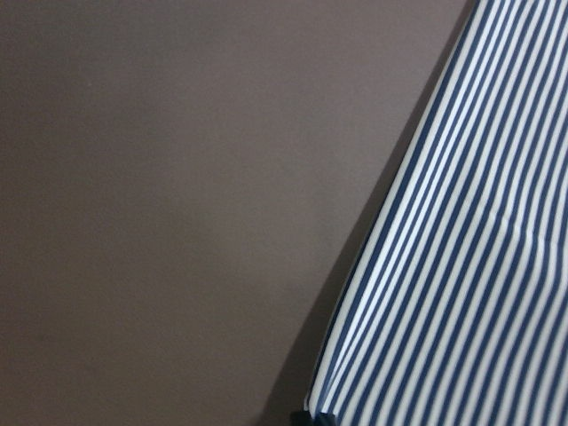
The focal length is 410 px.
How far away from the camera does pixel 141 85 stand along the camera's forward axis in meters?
0.17

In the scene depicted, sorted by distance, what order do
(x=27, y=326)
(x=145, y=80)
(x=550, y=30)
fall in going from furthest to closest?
1. (x=550, y=30)
2. (x=145, y=80)
3. (x=27, y=326)

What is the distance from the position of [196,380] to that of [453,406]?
0.345ft

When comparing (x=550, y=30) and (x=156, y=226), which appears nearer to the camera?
(x=156, y=226)

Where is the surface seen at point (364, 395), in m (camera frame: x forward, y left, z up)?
(0.164, -0.032, -0.071)

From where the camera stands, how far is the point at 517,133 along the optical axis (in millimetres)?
198

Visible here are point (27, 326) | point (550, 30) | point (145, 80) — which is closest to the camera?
point (27, 326)

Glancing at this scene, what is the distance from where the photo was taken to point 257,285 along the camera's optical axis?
16.8 cm

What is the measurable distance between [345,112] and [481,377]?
129mm

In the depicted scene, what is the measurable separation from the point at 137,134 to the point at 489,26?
178 millimetres

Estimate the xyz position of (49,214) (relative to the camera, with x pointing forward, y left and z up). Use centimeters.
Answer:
(15.9, 9.1, 0.0)

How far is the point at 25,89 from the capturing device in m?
0.17

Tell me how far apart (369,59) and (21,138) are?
0.15 meters

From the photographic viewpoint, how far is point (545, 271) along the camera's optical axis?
0.608ft

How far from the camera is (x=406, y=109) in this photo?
192mm

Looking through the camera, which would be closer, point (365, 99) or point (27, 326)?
point (27, 326)

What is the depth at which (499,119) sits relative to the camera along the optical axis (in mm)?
198

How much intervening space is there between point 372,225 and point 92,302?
0.12 metres

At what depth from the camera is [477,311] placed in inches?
7.03

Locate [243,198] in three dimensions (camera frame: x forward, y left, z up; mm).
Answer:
(173, 17, 7)

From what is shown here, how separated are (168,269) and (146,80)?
0.261 ft

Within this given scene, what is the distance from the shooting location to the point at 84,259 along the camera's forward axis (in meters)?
0.16

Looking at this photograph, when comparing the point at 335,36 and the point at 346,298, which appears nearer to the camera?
the point at 346,298
